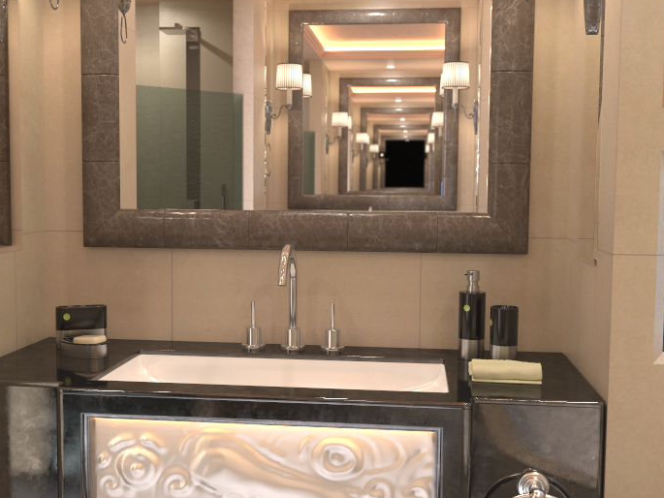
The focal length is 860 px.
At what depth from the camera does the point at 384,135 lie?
6.97ft

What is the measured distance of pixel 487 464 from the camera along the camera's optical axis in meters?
1.67

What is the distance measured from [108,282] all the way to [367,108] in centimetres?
81

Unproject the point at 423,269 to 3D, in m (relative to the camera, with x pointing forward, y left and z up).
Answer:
(2.16, -0.23, -0.05)

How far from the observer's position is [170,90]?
2.17 m

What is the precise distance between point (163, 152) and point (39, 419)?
75 cm

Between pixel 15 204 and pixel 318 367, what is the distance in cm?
83

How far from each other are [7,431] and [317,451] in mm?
651

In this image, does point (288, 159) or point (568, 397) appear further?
point (288, 159)

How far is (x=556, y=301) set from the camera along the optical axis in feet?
6.99

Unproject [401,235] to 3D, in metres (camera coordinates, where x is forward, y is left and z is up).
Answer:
(2.12, -0.17, 0.03)

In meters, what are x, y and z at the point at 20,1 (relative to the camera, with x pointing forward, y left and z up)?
(2.08, 0.76, 0.60)

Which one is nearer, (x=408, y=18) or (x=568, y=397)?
(x=568, y=397)

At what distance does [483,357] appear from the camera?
6.66 feet

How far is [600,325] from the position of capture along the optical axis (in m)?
1.72

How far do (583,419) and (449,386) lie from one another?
0.27 metres

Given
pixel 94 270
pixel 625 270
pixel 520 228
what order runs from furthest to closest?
pixel 94 270 → pixel 520 228 → pixel 625 270

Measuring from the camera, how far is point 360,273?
2174 millimetres

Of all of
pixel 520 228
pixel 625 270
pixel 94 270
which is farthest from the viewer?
pixel 94 270

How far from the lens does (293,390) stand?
1.70m

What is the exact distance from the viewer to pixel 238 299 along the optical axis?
2.21 meters

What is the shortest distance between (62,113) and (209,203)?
46cm
